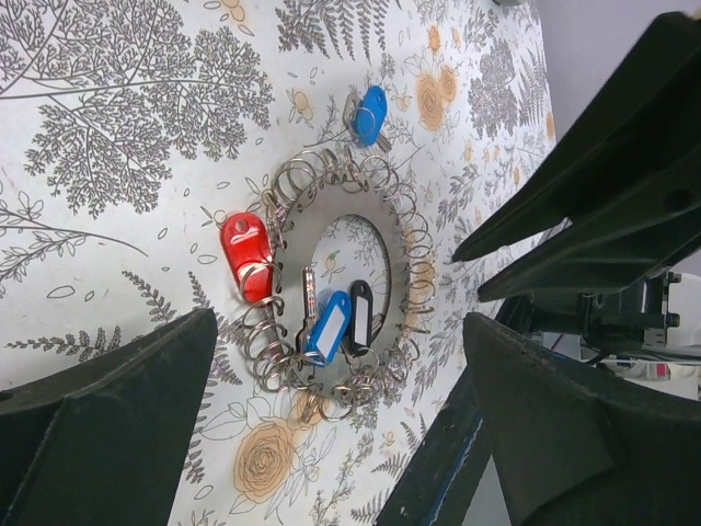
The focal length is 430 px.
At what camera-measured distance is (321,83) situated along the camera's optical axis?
25.2 centimetres

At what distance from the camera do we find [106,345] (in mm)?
162

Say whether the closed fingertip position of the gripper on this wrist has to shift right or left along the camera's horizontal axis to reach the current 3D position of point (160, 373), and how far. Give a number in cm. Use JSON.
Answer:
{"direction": "left", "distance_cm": 4.3}

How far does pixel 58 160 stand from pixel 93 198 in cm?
1.7

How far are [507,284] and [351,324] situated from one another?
0.356 feet

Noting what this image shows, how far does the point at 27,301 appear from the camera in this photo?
14.2 cm

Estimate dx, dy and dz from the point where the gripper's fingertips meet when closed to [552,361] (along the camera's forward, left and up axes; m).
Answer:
(-0.052, -0.049, -0.003)

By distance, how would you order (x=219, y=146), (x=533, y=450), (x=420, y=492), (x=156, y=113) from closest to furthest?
(x=533, y=450) → (x=156, y=113) → (x=219, y=146) → (x=420, y=492)

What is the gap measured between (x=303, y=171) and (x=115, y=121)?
10.1 cm

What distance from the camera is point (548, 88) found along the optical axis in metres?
0.620

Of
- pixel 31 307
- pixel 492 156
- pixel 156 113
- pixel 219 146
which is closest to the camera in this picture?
pixel 31 307

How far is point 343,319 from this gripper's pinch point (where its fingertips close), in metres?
0.106

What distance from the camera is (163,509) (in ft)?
0.354

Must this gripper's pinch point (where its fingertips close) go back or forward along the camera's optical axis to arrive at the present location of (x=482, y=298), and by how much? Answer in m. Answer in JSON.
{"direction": "forward", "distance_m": 0.042}

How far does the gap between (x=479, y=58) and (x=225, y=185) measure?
0.343 meters

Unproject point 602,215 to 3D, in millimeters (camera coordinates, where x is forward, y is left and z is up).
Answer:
(168, -103, 20)

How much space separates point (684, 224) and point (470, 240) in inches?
3.37

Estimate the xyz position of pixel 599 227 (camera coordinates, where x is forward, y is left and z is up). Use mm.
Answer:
(169, -102, 16)

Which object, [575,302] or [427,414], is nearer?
[427,414]

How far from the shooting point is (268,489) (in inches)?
8.77

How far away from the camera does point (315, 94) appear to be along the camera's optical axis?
0.248m

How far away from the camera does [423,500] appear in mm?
351

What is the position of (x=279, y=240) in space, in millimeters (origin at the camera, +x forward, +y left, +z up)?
(218, 31, 13)

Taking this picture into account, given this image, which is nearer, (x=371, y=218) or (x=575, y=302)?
(x=371, y=218)

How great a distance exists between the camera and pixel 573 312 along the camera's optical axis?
19.05 inches

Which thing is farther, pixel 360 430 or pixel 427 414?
pixel 427 414

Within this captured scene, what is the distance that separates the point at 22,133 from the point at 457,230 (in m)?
0.326
